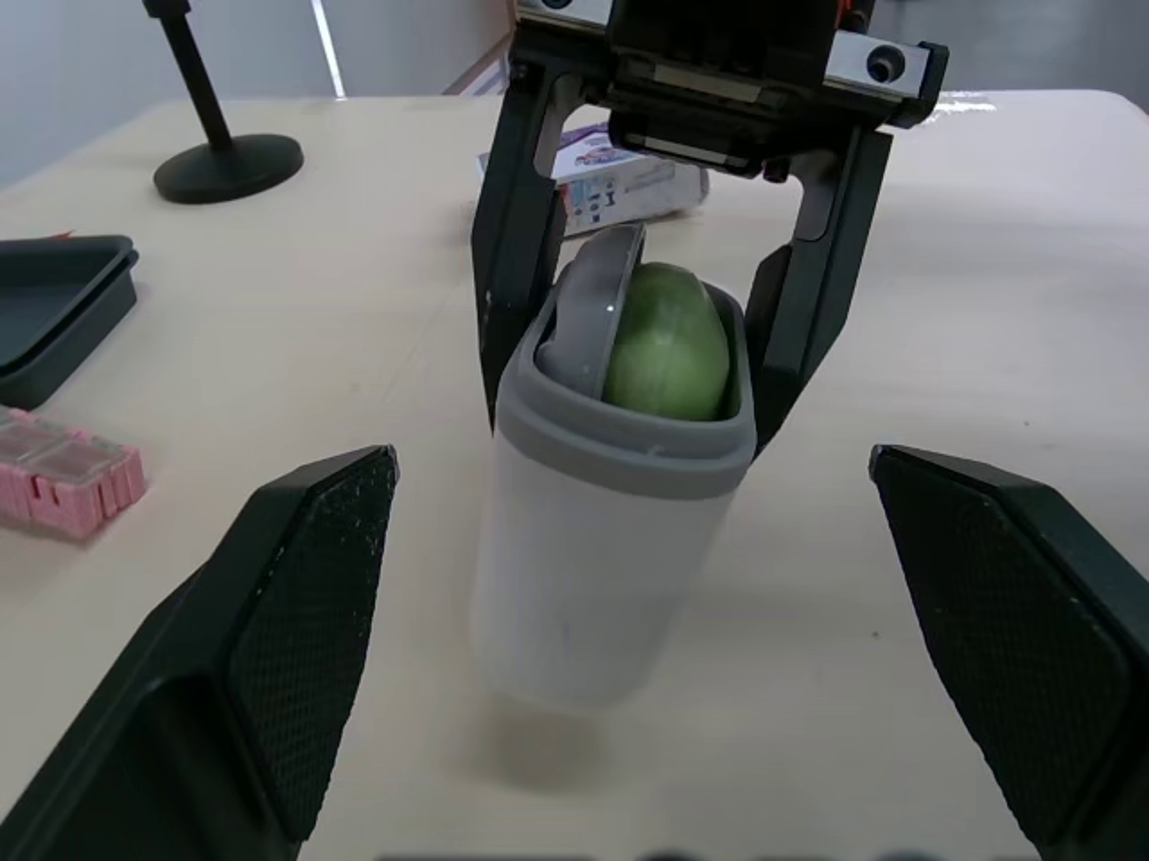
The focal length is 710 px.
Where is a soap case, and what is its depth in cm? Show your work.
Position in the image: (607, 540)
Edge pixels: (495, 424), (718, 527)
Size in the image = √((718 - 495)² + (527 - 424)²) = 246 px
Physical size ≈ 4.0 cm
Depth = focal length × physical size / size in the image = 710 × 4.0 / 246 = 11.5 cm
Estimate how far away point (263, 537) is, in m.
0.068
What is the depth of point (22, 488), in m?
0.236
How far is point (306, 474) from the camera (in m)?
0.083
